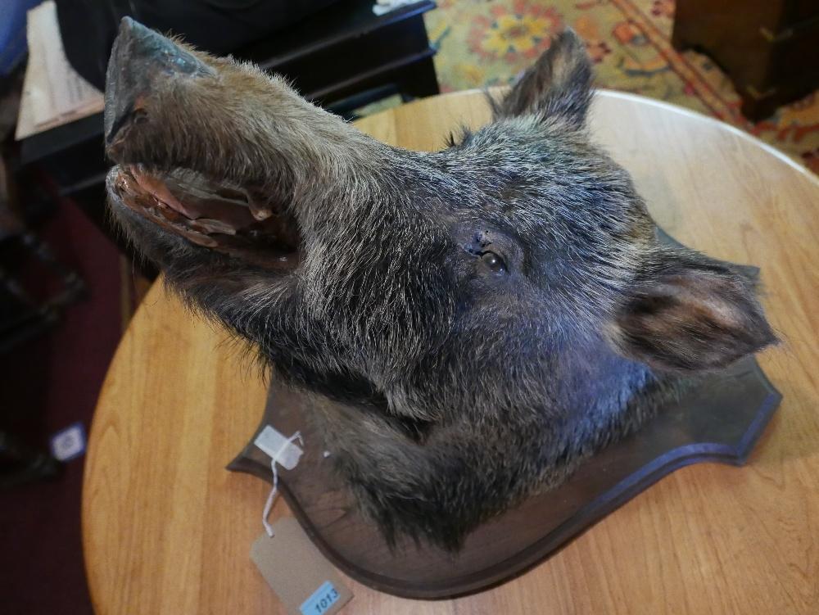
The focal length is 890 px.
Tell me the distance between the camera and the white string on tag. A rough figure will do. Reply in plain English. Relative to the camera, the white string on tag sits at a depth of 719 millimeters.
quick check: the surface at <216, 463> or the surface at <512, 220> closer to cam? Reply in plain English. Measured from the camera, the closer of the surface at <216, 463> and the surface at <512, 220> is the surface at <512, 220>.
So how far away from us is the shield-shaped wooden mount in this picture? A rough figure will do. Reply in plain English. From where the picture was taken, the shield-shaped wooden mount is about 667 millimeters away.
The surface at <287, 124> is it farther from camera than the surface at <278, 47>? No
